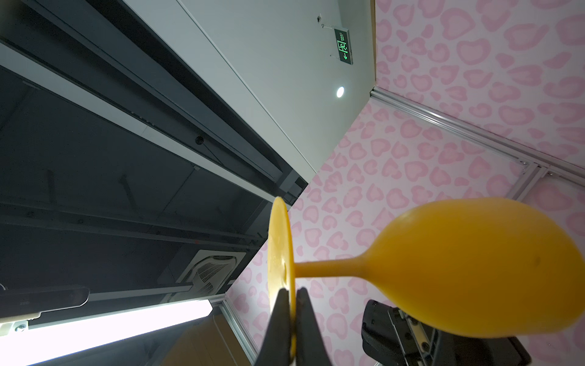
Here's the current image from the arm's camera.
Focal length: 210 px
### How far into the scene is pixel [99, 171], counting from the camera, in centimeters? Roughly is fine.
194

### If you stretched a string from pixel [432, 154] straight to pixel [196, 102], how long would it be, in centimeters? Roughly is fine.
196

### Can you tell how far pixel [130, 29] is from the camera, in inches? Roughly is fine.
55

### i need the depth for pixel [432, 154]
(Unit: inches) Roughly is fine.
28

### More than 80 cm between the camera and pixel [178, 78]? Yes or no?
Yes.

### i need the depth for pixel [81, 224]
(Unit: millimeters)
1809

